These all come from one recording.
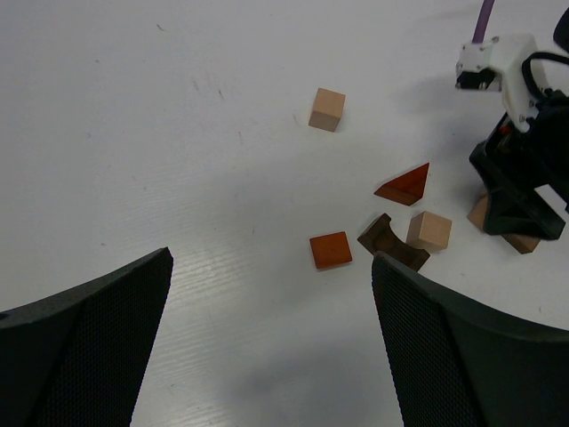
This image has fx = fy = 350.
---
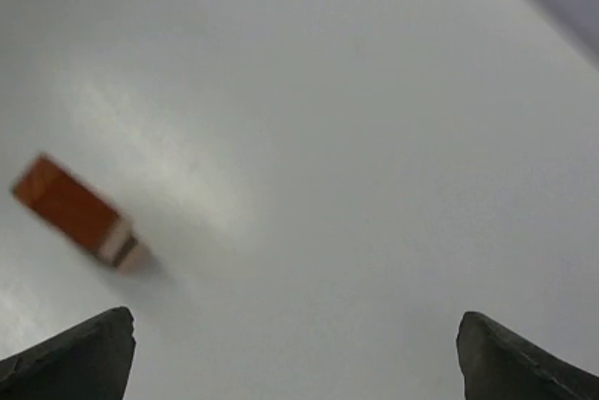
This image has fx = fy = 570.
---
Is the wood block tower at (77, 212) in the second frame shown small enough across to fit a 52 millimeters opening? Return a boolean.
true
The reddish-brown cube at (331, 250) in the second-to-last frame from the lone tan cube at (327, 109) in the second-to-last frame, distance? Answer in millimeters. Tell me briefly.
Around 145 millimeters.
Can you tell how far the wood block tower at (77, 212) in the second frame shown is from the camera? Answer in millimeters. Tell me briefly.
Looks like 328 millimeters.
